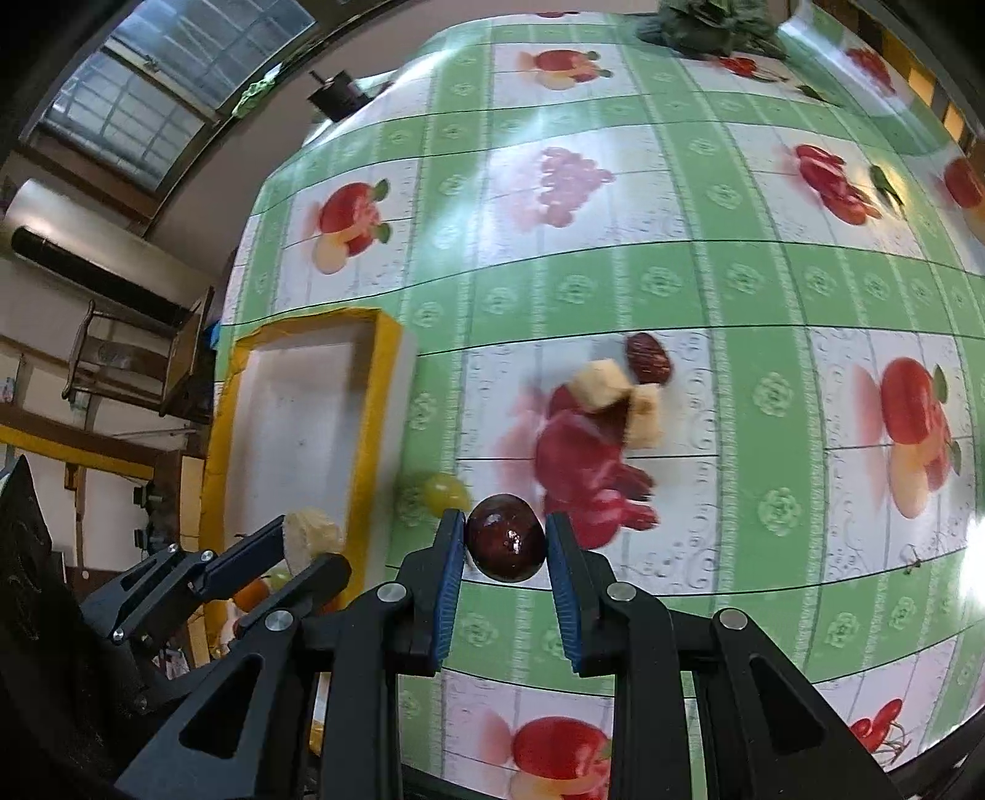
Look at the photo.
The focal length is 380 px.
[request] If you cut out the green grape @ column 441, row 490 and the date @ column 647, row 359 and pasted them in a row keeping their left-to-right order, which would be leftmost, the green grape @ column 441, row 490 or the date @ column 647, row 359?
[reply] the green grape
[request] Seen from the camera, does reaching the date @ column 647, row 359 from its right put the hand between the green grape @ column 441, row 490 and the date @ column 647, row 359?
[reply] no
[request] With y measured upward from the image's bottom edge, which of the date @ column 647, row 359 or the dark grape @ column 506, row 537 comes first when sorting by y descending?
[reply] the date
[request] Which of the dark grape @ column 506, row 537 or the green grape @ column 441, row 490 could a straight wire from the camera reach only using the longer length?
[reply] the green grape
